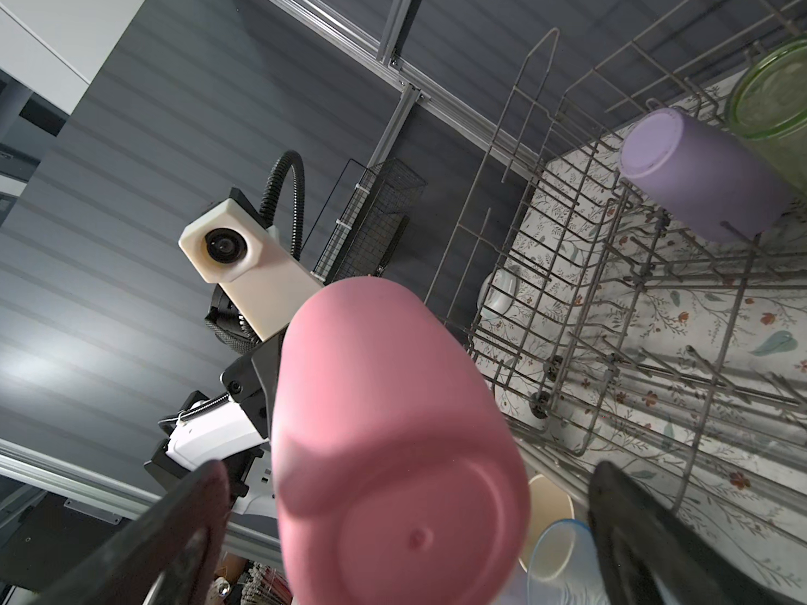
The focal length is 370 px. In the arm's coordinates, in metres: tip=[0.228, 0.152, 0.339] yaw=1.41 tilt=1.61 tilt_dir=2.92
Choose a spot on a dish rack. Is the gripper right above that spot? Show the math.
Dish rack: at (744, 368)
Going straight down, the gripper lands at: (404, 479)
Error right in the image ≈ 0.062 m
Error up in the image ≈ 0.206 m
Image right, in the arm's axes = (cos(yaw), sin(yaw)) = (cos(1.41), sin(1.41)) = (0.160, 0.987)
Image up, in the arm's axes = (-sin(yaw), cos(yaw)) = (-0.987, 0.160)
Move = error right × image right + error up × image up = 0.062 × (0.160, 0.987) + 0.206 × (-0.987, 0.160) = (-0.193, 0.094) m
New position = tip + move = (0.228, 0.152) + (-0.193, 0.094) = (0.035, 0.246) m
Distance to move = √((-0.193)² + 0.094²) = 0.215 m
Lined up (within 0.02 m)? 0.215 ≥ 0.02, so no
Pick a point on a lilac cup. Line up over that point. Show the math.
Lilac cup: at (701, 175)
Going straight down, the gripper lands at: (404, 479)
Error right in the image ≈ 0.161 m
Error up in the image ≈ 0.242 m
Image right, in the arm's axes = (cos(yaw), sin(yaw)) = (cos(1.41), sin(1.41)) = (0.160, 0.987)
Image up, in the arm's axes = (-sin(yaw), cos(yaw)) = (-0.987, 0.160)
Move = error right × image right + error up × image up = 0.161 × (0.160, 0.987) + 0.242 × (-0.987, 0.160) = (-0.213, 0.198) m
New position = tip + move = (0.228, 0.152) + (-0.213, 0.198) = (0.015, 0.350) m
Distance to move = √((-0.213)² + 0.198²) = 0.291 m
Already lined up (within 0.02 m)? 0.291 ≥ 0.02, so no
